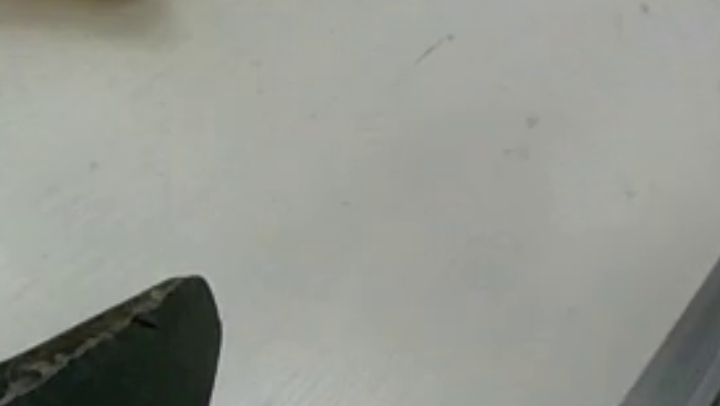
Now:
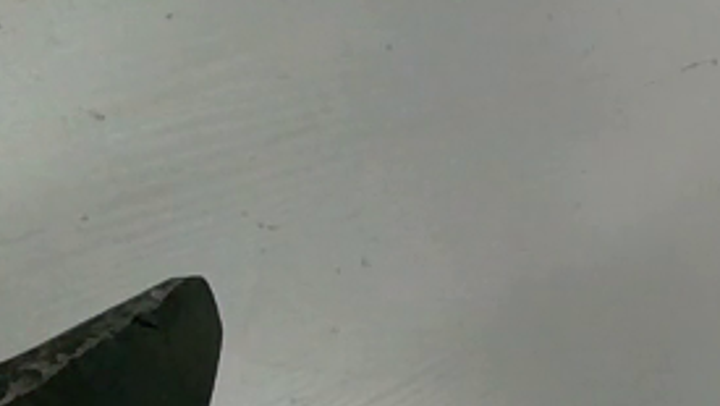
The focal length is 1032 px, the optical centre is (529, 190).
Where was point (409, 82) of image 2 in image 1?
[128, 192]
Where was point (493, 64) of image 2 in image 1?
[213, 136]
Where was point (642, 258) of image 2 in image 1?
[437, 262]
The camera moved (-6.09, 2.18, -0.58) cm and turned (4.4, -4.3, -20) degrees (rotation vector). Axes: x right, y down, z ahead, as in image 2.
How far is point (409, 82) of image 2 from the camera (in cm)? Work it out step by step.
Match in image 1: (128, 192)
Lens distortion: small
Without the rotation = (128, 192) rotated by (-4.4, 4.3, 20) degrees = (223, 148)
Shift in x = 223 - 409 = -186 px
Pixels from centre = 223 - 529 = -306 px
Depth = (focal length * move right - pixels from centre * move ahead) / shift = (1032 * (-6.09) - (-306) * (-0.58)) / (-186) = (-6284.88 - 177.48) / (-186) = -6462.36 / (-186) = 34.7 cm
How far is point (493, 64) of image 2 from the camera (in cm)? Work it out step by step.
Match in image 1: (213, 136)
Lens distortion: small
Without the rotation = (213, 136) rotated by (-4.4, 4.3, 20) degrees = (319, 125)
Shift in x = 319 - 493 = -174 px
Pixels from centre = 319 - 529 = -210 px
Depth = (focal length * move right - pixels from centre * move ahead) / shift = (1032 * (-6.09) - (-210) * (-0.58)) / (-174) = (-6284.88 - 121.8) / (-174) = -6406.68 / (-174) = 36.8 cm
